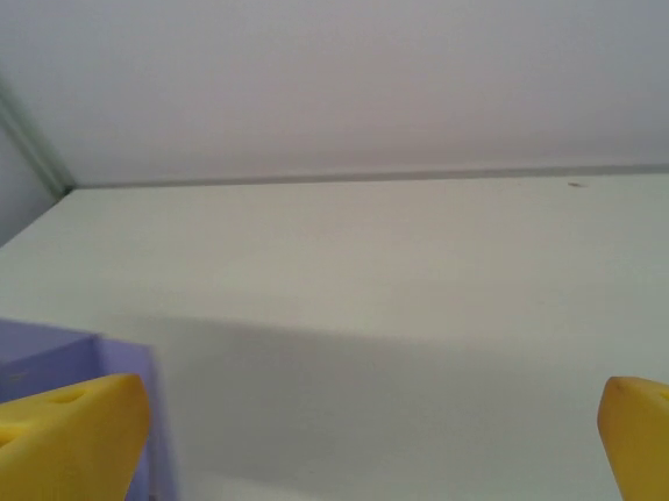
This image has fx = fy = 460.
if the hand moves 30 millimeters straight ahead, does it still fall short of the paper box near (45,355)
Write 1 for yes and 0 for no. 1
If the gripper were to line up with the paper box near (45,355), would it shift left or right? left
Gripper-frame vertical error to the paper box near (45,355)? 58 millimeters down
